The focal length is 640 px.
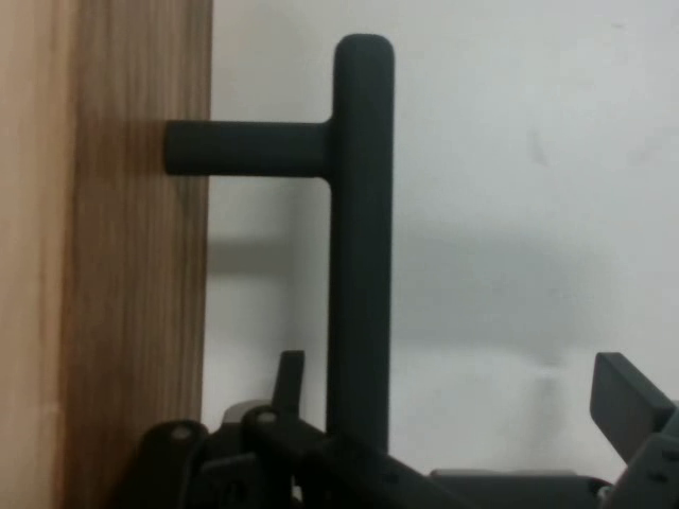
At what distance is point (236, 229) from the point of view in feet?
0.76

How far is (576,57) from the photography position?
0.772 feet

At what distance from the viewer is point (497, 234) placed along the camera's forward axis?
0.762ft

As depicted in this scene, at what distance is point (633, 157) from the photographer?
0.766 feet

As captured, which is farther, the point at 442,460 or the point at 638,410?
the point at 442,460

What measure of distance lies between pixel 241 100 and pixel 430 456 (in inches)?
5.70

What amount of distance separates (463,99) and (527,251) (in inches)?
2.37

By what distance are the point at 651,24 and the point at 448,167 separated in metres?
0.09

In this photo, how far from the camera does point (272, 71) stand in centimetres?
23.4

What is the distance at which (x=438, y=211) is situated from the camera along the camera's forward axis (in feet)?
0.76

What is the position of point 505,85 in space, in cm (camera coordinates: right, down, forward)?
(6.0, -6.1, 23.5)

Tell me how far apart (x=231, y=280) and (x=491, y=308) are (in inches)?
3.70

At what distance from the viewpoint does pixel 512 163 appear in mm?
233

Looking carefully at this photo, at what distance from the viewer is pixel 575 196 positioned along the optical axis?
23.3 cm

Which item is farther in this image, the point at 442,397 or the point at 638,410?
the point at 442,397

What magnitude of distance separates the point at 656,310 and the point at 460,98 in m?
0.10

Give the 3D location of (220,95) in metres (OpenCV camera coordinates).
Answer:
(-0.043, -0.057, 0.233)

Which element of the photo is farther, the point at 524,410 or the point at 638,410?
the point at 524,410

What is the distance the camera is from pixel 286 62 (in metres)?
0.23

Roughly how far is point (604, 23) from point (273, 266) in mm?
149

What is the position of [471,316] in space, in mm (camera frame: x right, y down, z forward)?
(47, 23, 231)
